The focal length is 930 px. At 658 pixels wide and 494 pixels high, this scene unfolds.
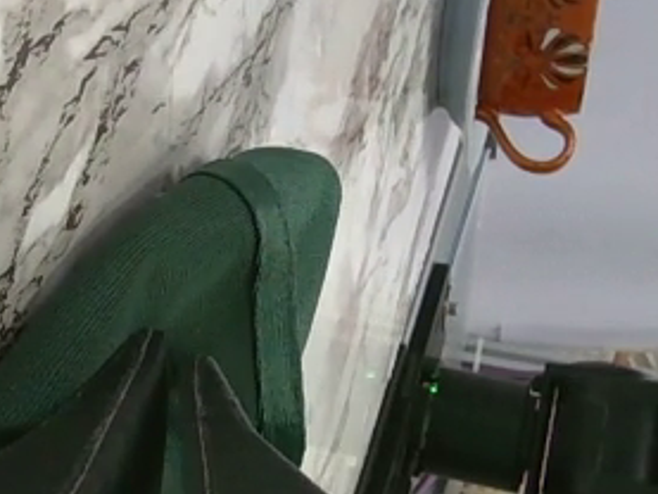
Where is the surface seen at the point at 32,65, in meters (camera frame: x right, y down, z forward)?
(-0.036, -0.022, 0.111)

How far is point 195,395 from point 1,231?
0.03m

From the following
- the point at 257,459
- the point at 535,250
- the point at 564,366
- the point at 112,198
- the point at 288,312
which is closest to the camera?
the point at 257,459

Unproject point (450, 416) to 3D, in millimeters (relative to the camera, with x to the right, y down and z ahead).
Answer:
(64, 92, 520)

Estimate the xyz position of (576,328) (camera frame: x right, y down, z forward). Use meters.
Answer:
(0.220, 0.074, 0.880)

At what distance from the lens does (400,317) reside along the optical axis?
47.7cm

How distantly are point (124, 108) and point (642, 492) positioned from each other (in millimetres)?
406

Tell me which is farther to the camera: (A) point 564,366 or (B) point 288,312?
(A) point 564,366

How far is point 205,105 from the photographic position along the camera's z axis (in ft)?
0.56

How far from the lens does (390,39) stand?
33.5 centimetres

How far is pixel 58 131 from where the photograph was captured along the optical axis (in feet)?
0.39

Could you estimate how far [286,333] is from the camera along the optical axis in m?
0.16

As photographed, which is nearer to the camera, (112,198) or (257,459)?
(257,459)

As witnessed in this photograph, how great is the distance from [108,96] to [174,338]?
39mm

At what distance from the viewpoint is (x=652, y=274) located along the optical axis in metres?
0.82

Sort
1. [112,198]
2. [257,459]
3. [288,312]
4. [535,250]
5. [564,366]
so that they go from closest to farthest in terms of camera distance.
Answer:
1. [257,459]
2. [112,198]
3. [288,312]
4. [564,366]
5. [535,250]

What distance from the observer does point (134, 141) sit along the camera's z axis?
14.3cm

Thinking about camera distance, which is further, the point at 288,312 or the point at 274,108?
the point at 274,108

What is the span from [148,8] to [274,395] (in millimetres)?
67

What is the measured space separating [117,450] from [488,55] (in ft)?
1.25

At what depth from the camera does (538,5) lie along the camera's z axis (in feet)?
1.47

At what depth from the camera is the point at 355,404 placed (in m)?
0.39

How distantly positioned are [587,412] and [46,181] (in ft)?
1.38
